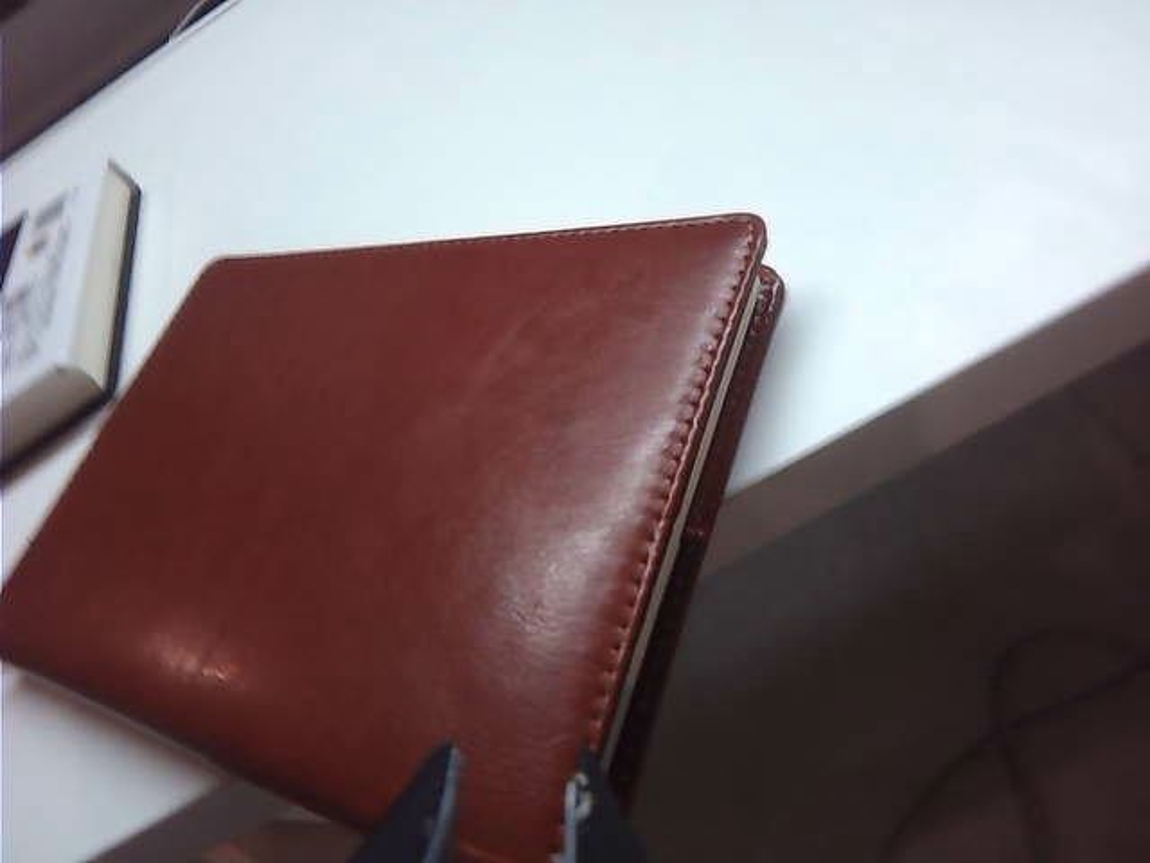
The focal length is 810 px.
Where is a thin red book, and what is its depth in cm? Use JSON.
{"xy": [415, 522], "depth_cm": 18.5}
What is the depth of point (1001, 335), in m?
0.172
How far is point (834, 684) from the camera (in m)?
0.858
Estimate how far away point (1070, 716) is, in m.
0.760
